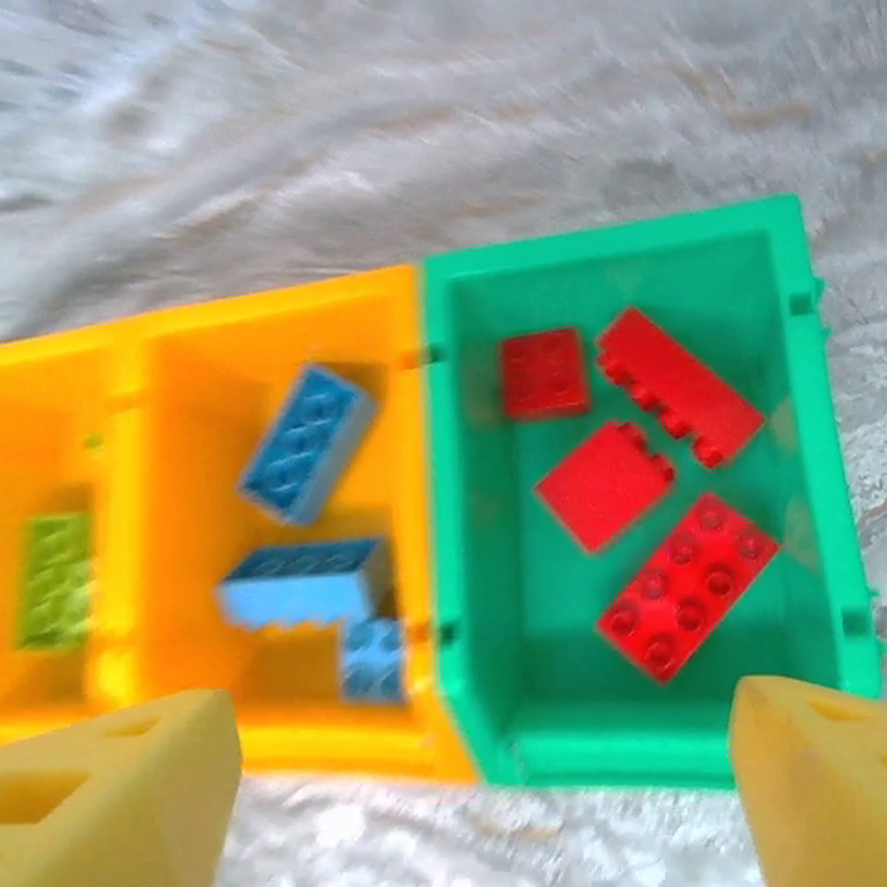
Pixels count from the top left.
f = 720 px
[request] Which sits nearest the claw tips: the blue brick at [318, 429] or the light blue lego at [322, 583]?
[reply] The light blue lego, it's closer.
